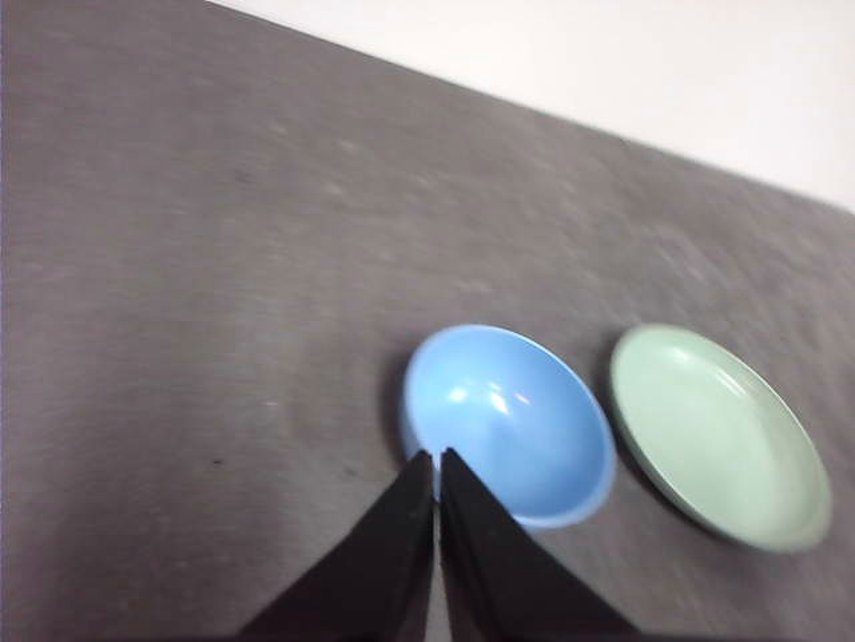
[request] What advance is still needed to bring the fingertips level with the blue bowl at (515, 416)?
[reply] Roughly 10.2 inches
[request] Would a move to the left bring the gripper in line with the blue bowl at (515, 416)? Reply YES or NO.
[reply] NO
